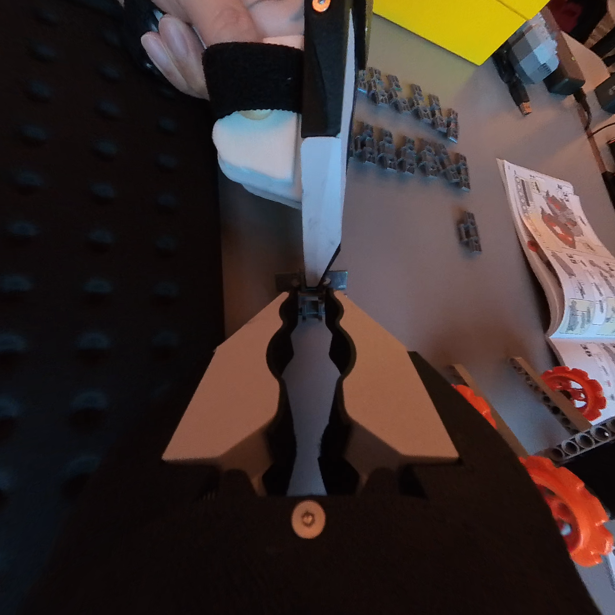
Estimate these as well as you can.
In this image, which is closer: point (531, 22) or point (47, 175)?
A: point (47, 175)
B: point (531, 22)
A

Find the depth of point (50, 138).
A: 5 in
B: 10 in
A

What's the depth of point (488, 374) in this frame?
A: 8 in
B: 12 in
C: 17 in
A

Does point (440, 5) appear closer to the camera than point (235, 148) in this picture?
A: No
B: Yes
A

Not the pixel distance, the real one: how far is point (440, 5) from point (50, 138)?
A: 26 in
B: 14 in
B

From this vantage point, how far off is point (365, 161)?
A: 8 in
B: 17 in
A

